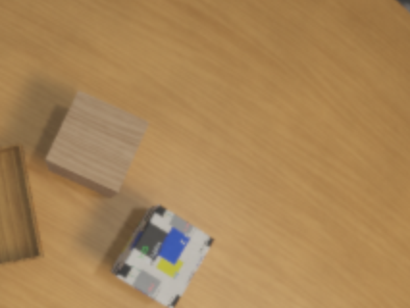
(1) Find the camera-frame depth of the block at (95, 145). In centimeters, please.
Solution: About 31.5 centimeters.
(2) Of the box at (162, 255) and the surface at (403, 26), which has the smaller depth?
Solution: The box at (162, 255) is closest.
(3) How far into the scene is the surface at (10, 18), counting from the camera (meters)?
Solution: Depth: 0.370 meters.
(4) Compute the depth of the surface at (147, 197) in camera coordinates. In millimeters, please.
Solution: Approximately 376 millimeters.
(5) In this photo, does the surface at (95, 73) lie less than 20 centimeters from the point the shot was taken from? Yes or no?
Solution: No
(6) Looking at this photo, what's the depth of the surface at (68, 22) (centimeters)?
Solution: It's 38.4 centimeters away.
